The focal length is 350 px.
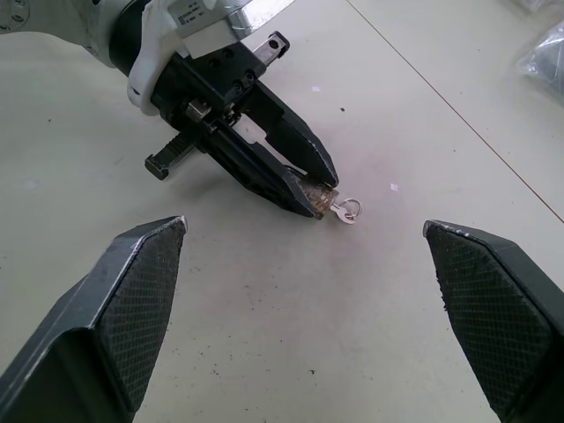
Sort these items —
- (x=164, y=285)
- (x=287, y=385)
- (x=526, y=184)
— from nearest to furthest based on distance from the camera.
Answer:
1. (x=164, y=285)
2. (x=287, y=385)
3. (x=526, y=184)

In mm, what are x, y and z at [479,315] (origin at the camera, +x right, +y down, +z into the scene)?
(44, 23, 75)

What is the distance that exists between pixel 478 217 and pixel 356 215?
3.57 inches

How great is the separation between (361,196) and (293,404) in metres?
0.129

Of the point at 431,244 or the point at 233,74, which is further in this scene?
the point at 233,74

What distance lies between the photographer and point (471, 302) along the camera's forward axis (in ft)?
0.255

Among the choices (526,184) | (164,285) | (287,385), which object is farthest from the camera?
(526,184)

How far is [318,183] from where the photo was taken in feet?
0.696

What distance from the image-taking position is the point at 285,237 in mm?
201

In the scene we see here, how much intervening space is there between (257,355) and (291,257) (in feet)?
0.182

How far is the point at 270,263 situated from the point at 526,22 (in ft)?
1.374

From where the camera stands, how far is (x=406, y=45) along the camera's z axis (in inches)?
12.80

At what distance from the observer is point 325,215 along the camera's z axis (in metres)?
0.213

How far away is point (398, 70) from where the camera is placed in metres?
0.304

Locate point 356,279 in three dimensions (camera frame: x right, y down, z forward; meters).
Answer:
(0.044, 0.039, 0.196)

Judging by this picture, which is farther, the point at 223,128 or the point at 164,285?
the point at 223,128

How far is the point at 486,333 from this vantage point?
0.238ft

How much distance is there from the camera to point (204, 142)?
184mm

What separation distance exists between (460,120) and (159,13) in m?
0.250

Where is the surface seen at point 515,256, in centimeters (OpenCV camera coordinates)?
(4.9, 0.9, 7.0)

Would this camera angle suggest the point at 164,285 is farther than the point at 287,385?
No

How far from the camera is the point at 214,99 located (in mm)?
162
